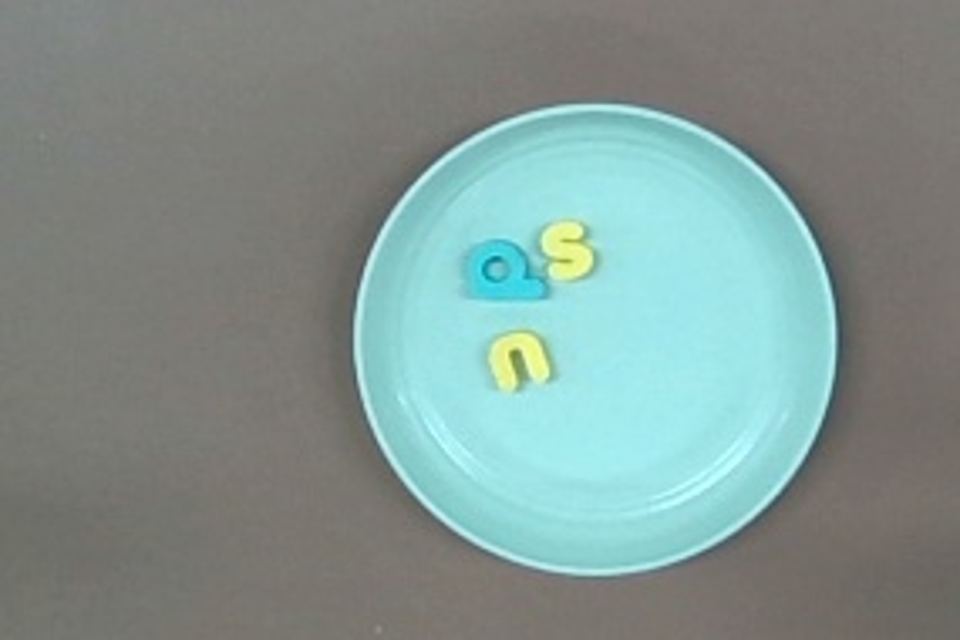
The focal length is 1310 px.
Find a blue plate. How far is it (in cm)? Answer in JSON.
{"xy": [672, 419], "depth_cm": 56.4}
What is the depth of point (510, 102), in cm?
54.5
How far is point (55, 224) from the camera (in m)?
0.553
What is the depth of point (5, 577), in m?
0.581
